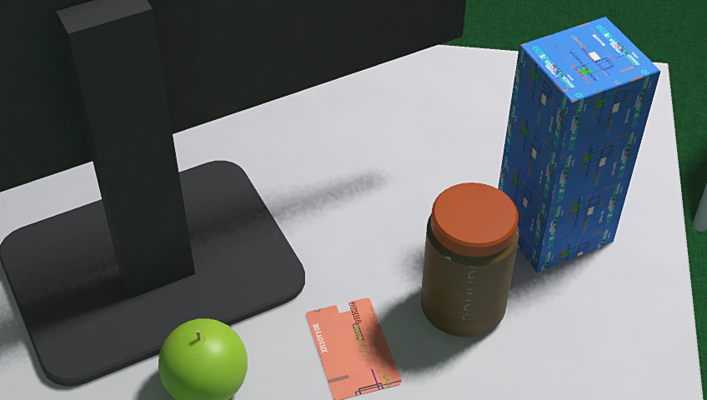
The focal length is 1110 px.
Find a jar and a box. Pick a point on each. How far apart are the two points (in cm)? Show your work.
Jar: at (468, 259), depth ≈ 80.0 cm
Box: at (574, 138), depth ≈ 80.7 cm
Offset in the image plane ≈ 11.7 cm
Depth offset = 80.7 - 80.0 = 0.7 cm
Distance = √(offset in the image plane² + depth offset²) = √(11.7² + 0.7²) = 11.7 cm
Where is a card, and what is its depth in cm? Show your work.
Position in the image: (353, 349)
Edges: (320, 359), (384, 337)
Apparent span = √((384 - 320)² + (359 - 337)²) = 68 px
Actual span ≈ 5.4 cm
Distance from the camera = focal length · actual span / apparent span = 1110 · 5.4 / 68 = 88.1 cm
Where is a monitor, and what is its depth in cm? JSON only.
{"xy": [125, 124], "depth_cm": 75.7}
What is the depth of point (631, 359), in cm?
86.0
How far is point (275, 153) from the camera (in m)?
1.01
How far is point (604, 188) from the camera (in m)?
0.87
